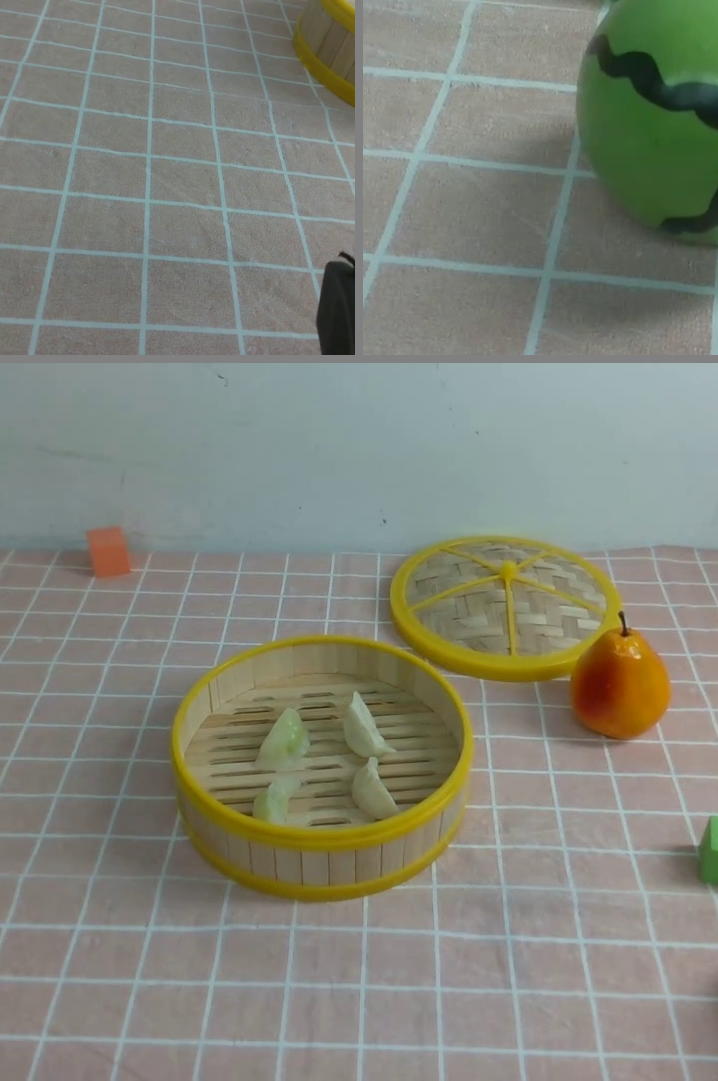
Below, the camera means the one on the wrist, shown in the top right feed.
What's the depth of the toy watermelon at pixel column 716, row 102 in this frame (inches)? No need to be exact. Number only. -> 9
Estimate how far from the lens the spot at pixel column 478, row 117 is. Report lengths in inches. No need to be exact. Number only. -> 13
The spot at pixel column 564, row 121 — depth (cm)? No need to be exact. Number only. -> 32
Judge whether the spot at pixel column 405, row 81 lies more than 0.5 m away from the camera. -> No
